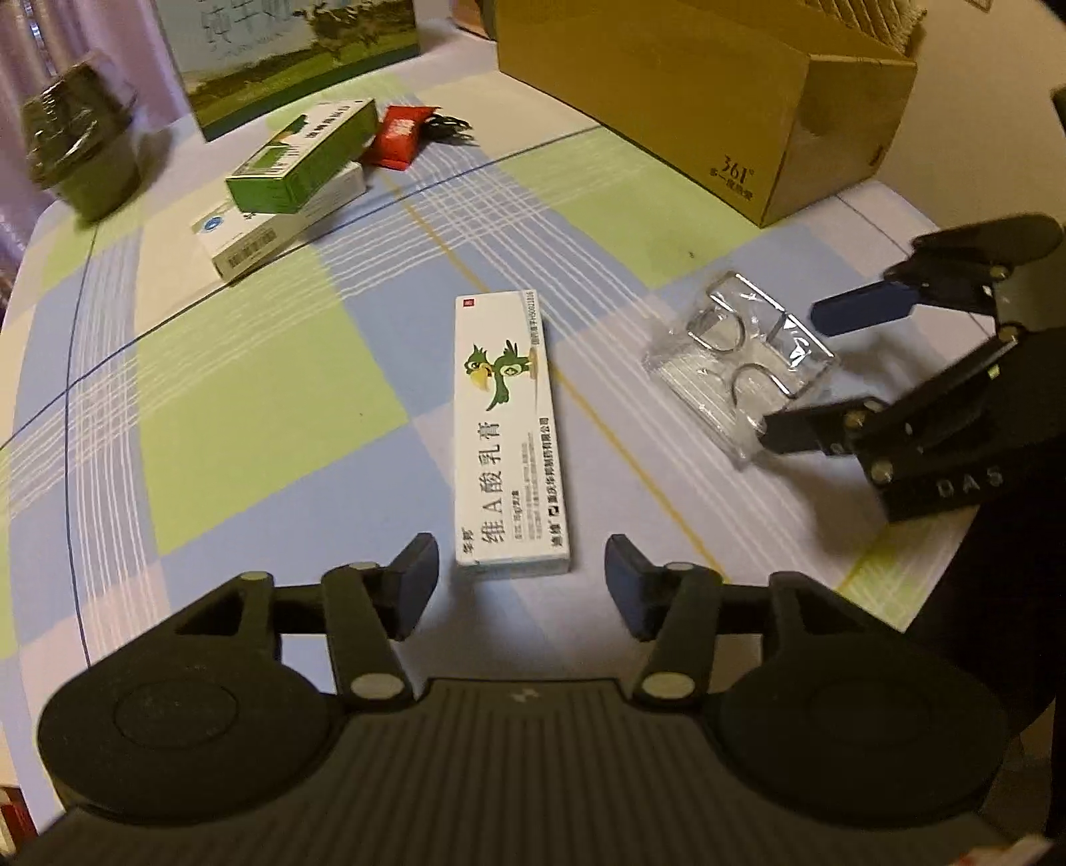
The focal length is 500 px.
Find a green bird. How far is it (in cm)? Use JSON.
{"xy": [511, 366], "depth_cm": 20.5}
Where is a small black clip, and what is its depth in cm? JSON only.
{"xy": [450, 126], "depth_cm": 33.6}
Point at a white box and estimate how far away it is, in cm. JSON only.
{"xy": [280, 226], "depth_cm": 28.6}
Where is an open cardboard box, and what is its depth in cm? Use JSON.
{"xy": [705, 100], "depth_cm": 25.9}
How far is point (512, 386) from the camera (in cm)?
20.1
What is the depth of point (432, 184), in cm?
32.3
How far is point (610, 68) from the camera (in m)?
0.31
